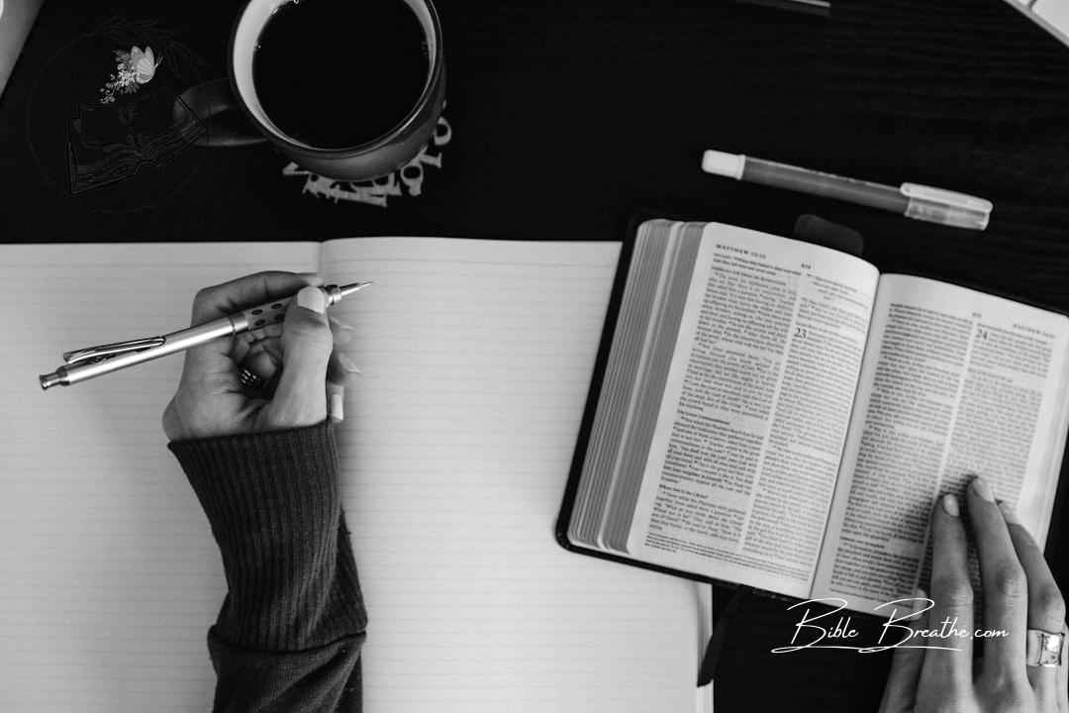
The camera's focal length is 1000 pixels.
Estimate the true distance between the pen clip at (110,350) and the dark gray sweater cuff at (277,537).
10.6 cm
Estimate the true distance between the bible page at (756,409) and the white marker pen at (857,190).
11.9 cm
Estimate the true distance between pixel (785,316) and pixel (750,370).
3.0 cm
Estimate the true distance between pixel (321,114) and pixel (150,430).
17.4 cm
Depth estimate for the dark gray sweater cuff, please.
43.5 cm
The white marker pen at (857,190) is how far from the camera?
47.8 cm
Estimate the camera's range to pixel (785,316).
45.9 cm
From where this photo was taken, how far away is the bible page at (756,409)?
45.7 cm
